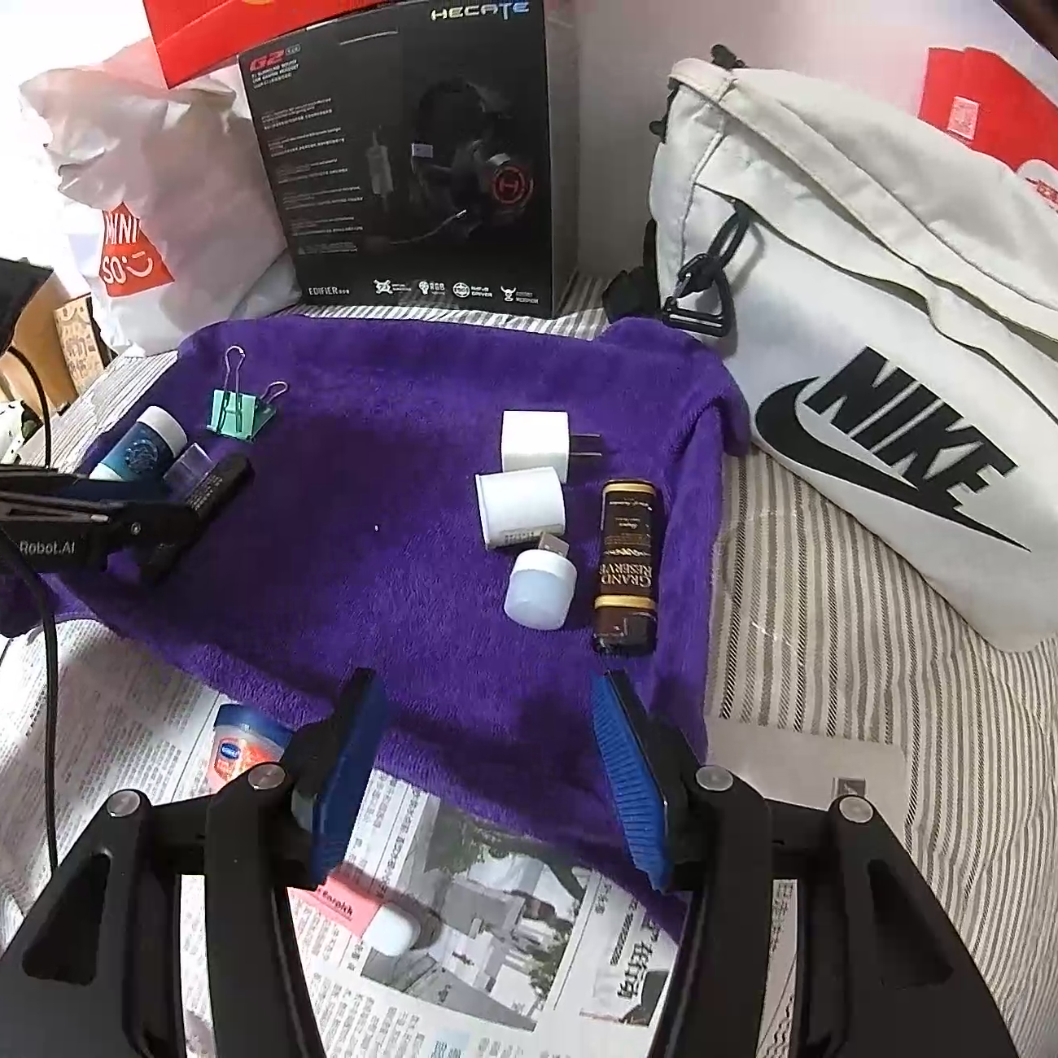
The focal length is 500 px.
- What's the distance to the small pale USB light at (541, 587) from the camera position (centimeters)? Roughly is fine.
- about 17 centimeters
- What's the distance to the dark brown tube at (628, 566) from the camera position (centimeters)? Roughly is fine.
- about 18 centimeters
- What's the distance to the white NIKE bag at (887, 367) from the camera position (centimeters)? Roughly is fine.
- about 14 centimeters
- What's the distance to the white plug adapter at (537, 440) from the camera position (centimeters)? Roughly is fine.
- about 21 centimeters
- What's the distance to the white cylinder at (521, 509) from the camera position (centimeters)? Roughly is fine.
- about 19 centimeters
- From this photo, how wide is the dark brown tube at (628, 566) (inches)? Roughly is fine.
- about 1 inch
